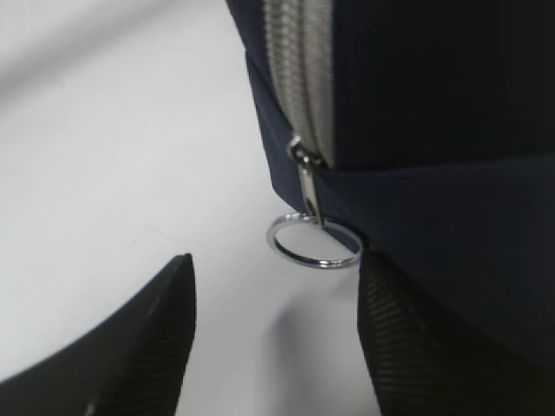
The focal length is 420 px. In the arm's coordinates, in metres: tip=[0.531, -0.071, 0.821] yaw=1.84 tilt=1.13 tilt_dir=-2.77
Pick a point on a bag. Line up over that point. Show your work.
Bag: pixel (434, 130)
Going straight down, the gripper lands at: (305, 351)
Offset right in the picture: about 0.040 m
Offset up in the picture: about 0.001 m
Picture right, in the arm's axes = (cos(yaw), sin(yaw)) = (cos(1.84), sin(1.84)) = (-0.266, 0.964)
Picture up, in the arm's axes = (-sin(yaw), cos(yaw)) = (-0.964, -0.266)
Move = offset right * picture right + offset up * picture up = 0.040 * (-0.266, 0.964) + 0.001 * (-0.964, -0.266) = (-0.012, 0.038) m
Target = tip + move = (0.531, -0.071) + (-0.012, 0.038) = (0.519, -0.033) m
Length of the move = sqrt((-0.012)^2 + 0.038^2) = 0.040 m
Lined up before the move (within 0.02 m)? 0.040 >= 0.02, so no
